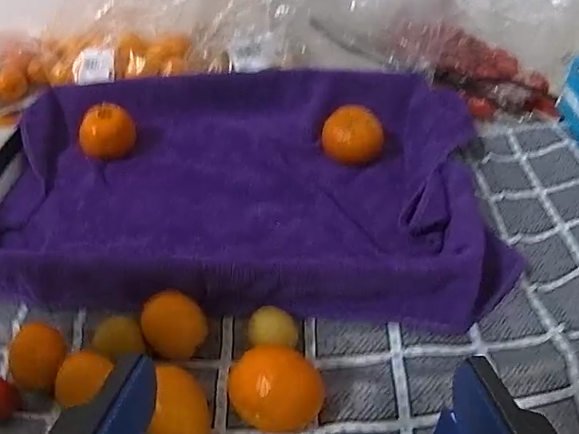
If a person carried the purple towel at [231, 209] to the big orange at [277, 388], would they be moving it farther from the camera or closer to the camera?
Answer:
closer
Does the big orange at [277, 388] have a width smaller than 100 millimeters? Write 1 for yes and 0 for no.
Answer:
1
If the big orange at [277, 388] were slid to the purple towel at [231, 209], which way would it move in the image, down or up?
Answer:
up
